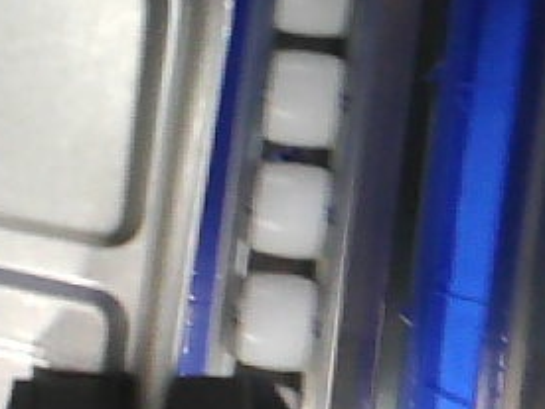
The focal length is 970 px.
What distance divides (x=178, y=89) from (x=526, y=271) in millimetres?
186

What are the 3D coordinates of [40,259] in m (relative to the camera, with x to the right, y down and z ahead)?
(-0.031, 0.007, 0.127)

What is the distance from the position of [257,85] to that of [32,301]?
0.201 meters

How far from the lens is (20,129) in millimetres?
127

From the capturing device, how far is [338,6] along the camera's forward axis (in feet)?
1.049

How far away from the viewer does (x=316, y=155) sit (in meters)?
0.317

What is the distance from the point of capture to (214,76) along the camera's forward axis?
0.126 meters

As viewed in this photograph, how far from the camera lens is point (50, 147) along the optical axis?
0.127 metres

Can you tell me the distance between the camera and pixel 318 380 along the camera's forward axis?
318 millimetres

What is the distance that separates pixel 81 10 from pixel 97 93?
1.1 centimetres

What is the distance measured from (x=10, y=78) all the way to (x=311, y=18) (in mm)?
203

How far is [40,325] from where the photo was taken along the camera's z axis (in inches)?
4.99

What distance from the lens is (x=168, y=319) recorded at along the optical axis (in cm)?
12.4

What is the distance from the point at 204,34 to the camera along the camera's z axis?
0.125 metres

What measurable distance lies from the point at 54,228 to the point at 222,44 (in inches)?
1.29

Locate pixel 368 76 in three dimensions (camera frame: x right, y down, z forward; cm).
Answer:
(3.0, -4.1, 32.1)

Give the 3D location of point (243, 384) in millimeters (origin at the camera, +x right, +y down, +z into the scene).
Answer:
(-3, 20, 111)
